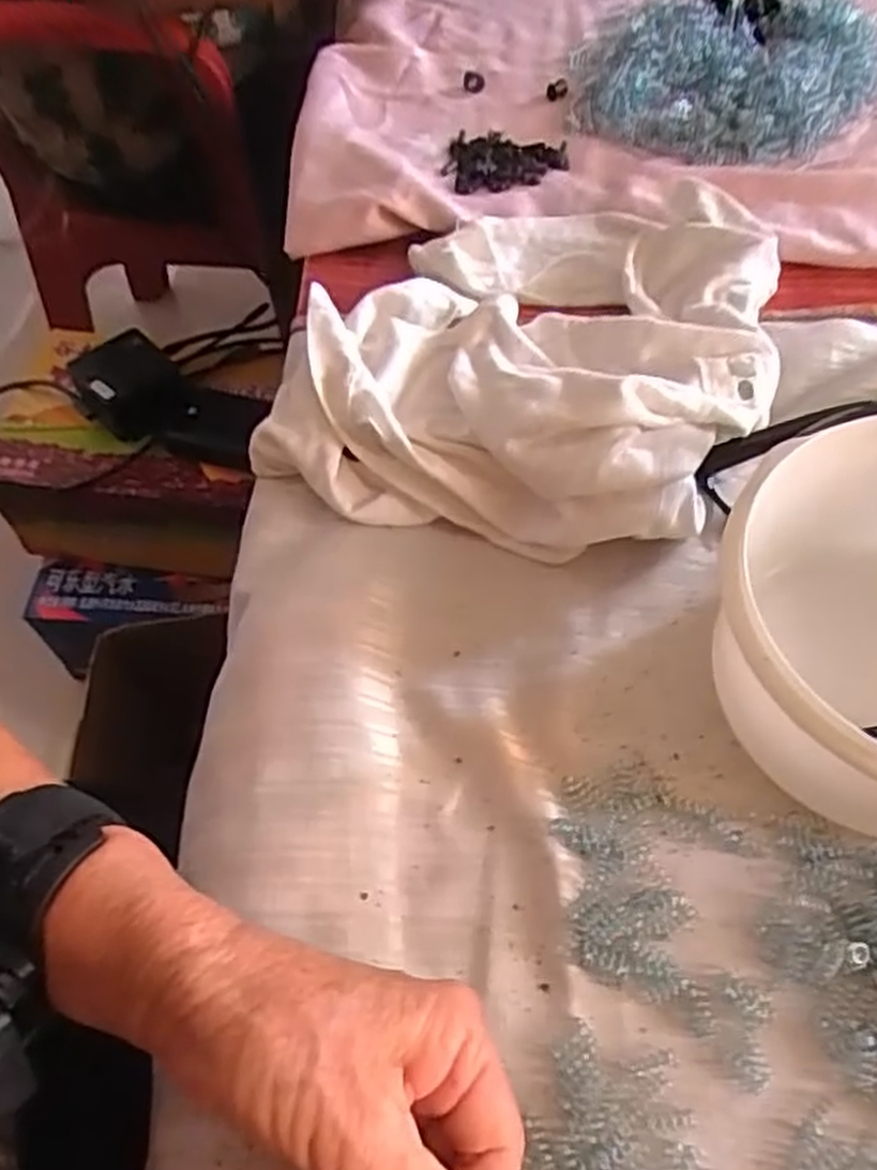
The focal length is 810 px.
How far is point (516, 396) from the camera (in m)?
0.378
